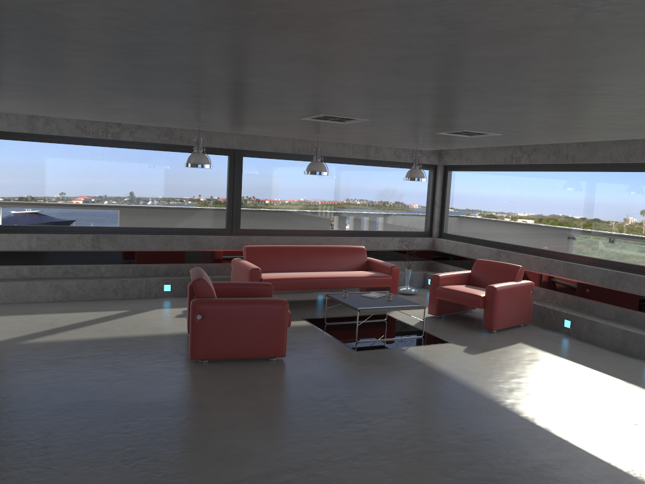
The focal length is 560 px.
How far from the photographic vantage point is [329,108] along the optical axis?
5.10 meters

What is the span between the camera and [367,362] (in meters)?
6.24

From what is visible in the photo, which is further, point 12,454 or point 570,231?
point 570,231

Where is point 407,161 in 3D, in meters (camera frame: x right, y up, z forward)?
(1.68, 1.58, 11.01)

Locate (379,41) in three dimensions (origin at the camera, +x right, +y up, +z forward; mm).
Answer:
(273, 959, 2677)

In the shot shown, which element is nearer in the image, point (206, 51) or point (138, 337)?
point (206, 51)

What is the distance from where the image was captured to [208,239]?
952 cm

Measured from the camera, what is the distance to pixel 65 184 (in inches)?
340

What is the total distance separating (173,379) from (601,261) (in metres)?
6.19

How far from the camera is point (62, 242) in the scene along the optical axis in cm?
857

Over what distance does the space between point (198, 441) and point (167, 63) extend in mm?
2676

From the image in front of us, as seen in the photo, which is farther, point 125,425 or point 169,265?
point 169,265

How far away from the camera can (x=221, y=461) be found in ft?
12.7

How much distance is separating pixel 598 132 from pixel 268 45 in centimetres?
439

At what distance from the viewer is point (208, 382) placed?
536 cm

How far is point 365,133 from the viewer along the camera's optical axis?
24.1 feet

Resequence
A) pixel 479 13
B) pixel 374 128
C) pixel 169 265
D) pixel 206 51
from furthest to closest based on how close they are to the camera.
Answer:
pixel 169 265 → pixel 374 128 → pixel 206 51 → pixel 479 13

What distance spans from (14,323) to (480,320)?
6492 millimetres

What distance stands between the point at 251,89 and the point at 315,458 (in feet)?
9.12

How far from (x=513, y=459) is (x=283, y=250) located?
5.72 meters

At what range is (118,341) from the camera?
6.49 metres

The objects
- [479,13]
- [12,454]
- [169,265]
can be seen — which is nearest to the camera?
[479,13]

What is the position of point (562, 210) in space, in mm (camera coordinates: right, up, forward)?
(3777, 500, 8779)
